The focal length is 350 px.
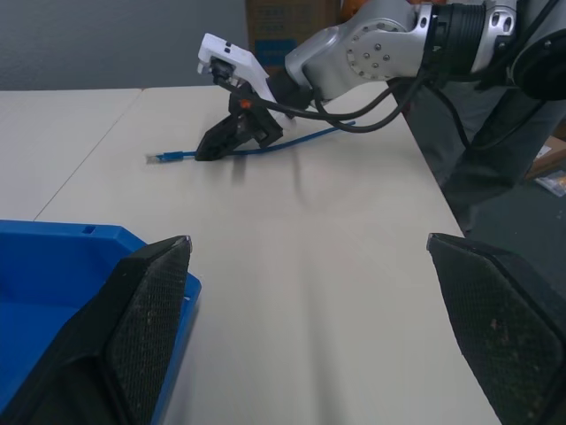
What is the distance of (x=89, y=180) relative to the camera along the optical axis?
0.382 metres

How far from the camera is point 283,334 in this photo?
0.237 metres

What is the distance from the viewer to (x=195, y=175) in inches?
14.84

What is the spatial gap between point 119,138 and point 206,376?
0.347 m

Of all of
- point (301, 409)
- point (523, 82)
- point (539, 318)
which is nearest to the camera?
point (539, 318)

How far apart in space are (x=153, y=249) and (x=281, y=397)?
6.30 inches

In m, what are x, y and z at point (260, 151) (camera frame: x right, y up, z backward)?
(-0.026, 0.073, -0.406)

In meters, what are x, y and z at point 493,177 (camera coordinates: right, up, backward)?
(0.596, 0.105, -0.967)

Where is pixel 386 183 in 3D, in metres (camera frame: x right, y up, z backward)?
(0.107, 0.032, -0.356)

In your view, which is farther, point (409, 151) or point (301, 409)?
point (409, 151)

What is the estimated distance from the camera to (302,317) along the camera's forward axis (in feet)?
0.806

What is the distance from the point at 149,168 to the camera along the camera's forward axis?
391 millimetres

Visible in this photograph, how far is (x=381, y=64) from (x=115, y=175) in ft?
0.985

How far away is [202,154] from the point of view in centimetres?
39.2

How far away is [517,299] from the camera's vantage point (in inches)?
2.55

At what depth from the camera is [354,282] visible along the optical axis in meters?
0.268

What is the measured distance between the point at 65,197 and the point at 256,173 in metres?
0.204

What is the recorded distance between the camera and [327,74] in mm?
332

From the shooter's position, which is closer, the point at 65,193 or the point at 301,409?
the point at 301,409

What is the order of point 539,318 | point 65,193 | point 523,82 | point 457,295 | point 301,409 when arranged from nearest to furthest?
1. point 539,318
2. point 457,295
3. point 301,409
4. point 523,82
5. point 65,193

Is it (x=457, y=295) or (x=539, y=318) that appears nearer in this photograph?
(x=539, y=318)

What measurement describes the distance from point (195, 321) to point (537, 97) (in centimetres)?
32.7

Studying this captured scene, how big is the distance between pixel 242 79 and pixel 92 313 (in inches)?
12.02
